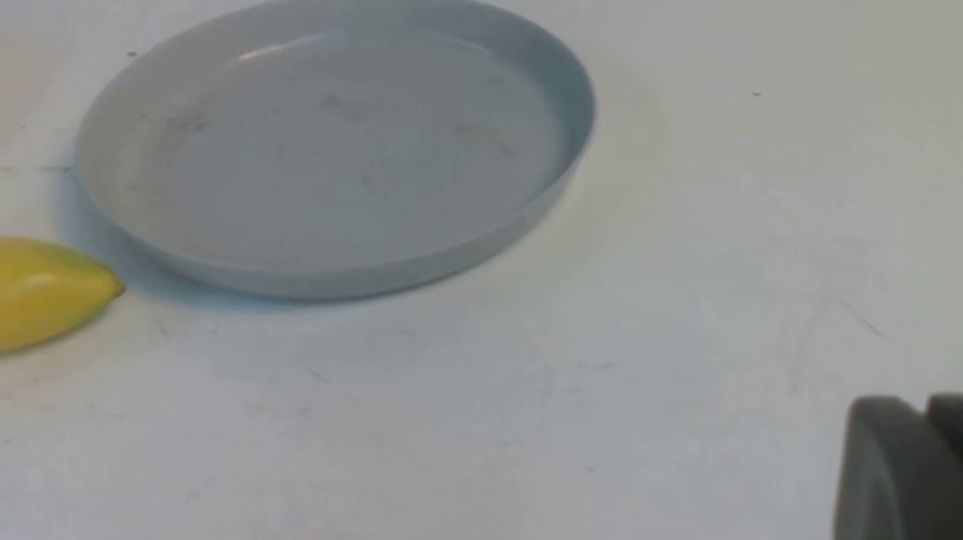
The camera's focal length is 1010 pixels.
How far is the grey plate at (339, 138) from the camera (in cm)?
35.4
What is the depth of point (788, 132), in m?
0.39
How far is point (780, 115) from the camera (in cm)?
39.5
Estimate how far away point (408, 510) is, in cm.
26.2
